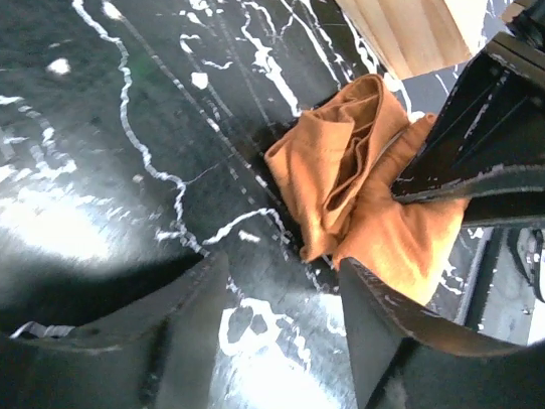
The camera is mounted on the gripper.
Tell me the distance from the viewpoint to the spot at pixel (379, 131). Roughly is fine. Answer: Approx. 184mm
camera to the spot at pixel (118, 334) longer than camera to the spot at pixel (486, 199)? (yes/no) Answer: No
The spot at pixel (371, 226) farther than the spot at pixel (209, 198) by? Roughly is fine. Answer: Approx. 23mm
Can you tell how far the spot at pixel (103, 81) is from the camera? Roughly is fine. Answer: Approx. 128mm
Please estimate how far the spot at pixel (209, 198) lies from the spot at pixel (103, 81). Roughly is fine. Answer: Approx. 54mm
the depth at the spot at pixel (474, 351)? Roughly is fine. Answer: Approx. 63mm
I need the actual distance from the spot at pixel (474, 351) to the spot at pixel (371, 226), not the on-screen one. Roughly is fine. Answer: Approx. 114mm
